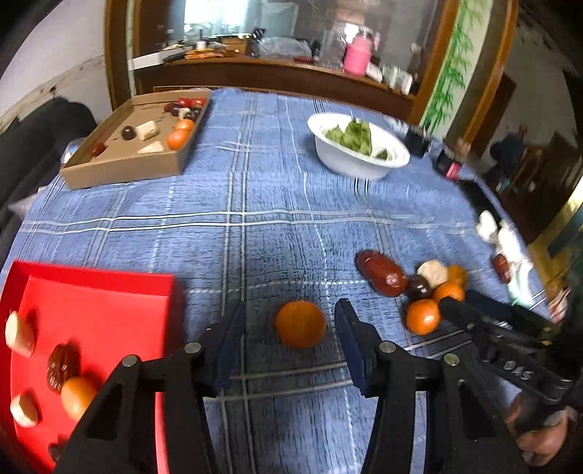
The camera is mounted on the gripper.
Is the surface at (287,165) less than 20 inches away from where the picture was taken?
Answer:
yes
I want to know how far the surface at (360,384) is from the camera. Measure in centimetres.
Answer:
6.7 centimetres
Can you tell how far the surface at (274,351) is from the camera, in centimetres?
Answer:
14.6 centimetres
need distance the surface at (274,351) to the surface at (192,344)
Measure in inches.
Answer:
3.3 inches
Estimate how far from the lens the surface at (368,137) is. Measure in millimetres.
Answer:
283 millimetres
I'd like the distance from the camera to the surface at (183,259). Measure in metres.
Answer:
0.181 metres
